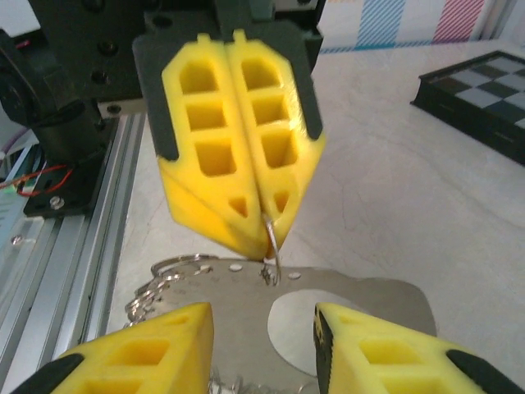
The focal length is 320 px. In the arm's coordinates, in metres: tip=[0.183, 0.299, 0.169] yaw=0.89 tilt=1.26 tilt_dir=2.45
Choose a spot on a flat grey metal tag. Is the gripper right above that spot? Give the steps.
Flat grey metal tag: at (369, 304)
Where the gripper would land: below the picture
Gap right in the picture ≈ 0.089 m
Gap up in the picture ≈ 0.086 m
Picture right, in the arm's axes = (cos(yaw), sin(yaw)) = (cos(0.89), sin(0.89)) = (0.629, 0.777)
Picture up, in the arm's axes = (-sin(yaw), cos(yaw)) = (-0.777, 0.629)
Move = gap right × picture right + gap up × picture up = 0.089 × (0.629, 0.777) + 0.086 × (-0.777, 0.629) = (-0.011, 0.123) m
Goal = tip + move = (0.183, 0.299) + (-0.011, 0.123) = (0.172, 0.422) m
Length of the move = √((-0.011)² + 0.123²) = 0.123 m
Lined up (within 0.02 m)? 0.123 ≥ 0.02, so no
